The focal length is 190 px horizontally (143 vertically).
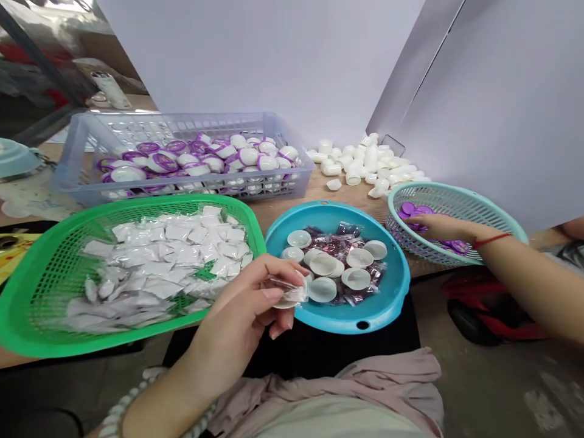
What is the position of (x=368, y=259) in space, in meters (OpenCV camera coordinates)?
(0.136, 0.096, 0.324)

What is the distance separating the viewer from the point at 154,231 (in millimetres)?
368

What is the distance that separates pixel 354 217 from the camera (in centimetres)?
37.6

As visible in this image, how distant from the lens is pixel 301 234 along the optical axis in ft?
1.22

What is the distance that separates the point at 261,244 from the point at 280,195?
0.26m

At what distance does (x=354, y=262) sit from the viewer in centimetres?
32.7

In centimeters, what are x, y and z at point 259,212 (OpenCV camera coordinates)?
(-8.1, -2.3, 50.1)

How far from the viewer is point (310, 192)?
557 mm

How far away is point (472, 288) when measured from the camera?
0.94 meters

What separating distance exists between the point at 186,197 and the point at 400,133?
0.85m

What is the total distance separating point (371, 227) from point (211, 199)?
313 millimetres

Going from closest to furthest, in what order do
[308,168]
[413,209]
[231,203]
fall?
1. [231,203]
2. [308,168]
3. [413,209]

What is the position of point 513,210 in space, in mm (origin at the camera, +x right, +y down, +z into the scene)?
(1595, -80, 1158)

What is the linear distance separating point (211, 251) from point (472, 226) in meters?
0.46

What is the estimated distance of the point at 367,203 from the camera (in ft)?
1.71

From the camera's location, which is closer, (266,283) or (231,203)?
(266,283)

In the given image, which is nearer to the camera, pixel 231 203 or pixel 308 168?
pixel 231 203

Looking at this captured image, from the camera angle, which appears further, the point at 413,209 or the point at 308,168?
the point at 413,209

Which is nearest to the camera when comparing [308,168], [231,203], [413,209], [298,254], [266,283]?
[266,283]

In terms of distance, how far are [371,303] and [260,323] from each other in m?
0.17

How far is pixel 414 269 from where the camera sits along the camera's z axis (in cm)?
37.1

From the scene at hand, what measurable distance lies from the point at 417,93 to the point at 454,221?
2.003 ft

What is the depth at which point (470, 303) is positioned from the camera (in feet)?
3.01
